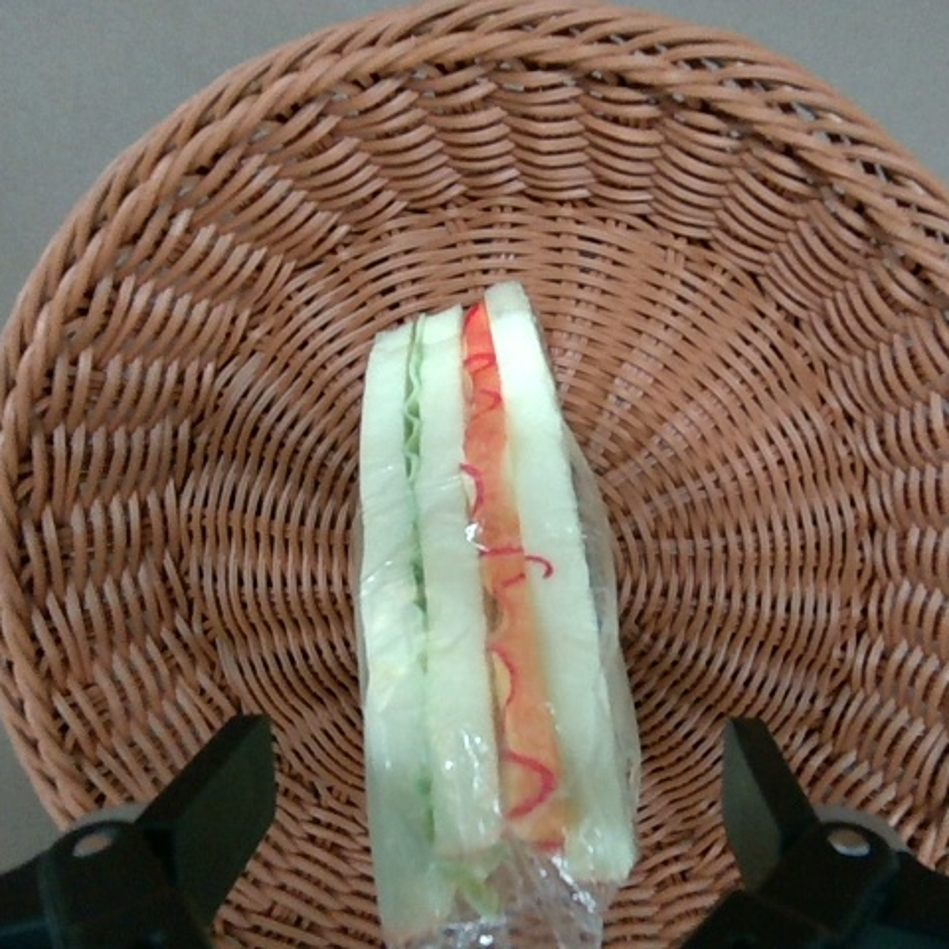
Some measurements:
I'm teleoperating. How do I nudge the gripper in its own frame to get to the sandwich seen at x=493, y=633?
Left by 0.1 cm, then up by 2.5 cm, then back by 0.9 cm
